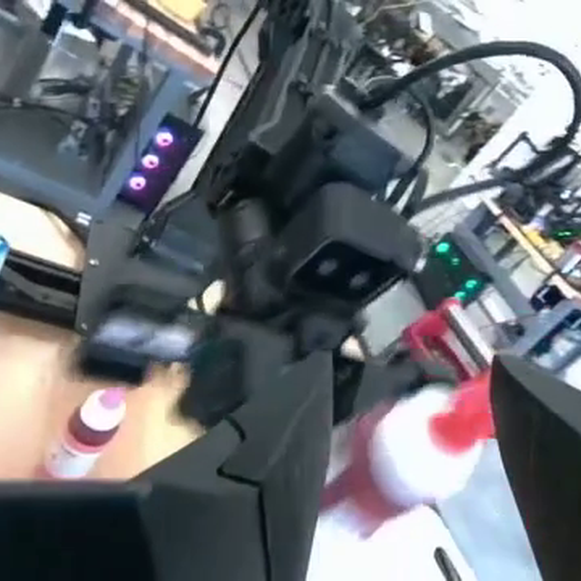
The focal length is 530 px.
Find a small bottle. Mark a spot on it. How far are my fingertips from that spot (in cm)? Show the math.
Where the fingertips would meet: pixel (419, 376), depth ≈ 10.9 cm
Small bottle: pixel (97, 418), depth ≈ 38.2 cm
Ahead = object depth − fingertip depth = 38.2 − 10.9 = 27.3 cm
Right of the fingertips ≈ -20.9 cm
Down from the fingertips ≈ 7.8 cm
Distance = √(ahead² + right² + down²) = √(27.3² + (-20.9)² + 7.8²) = 35.3 cm
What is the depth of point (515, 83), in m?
4.72
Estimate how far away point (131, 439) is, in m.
0.49
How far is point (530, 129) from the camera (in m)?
4.51
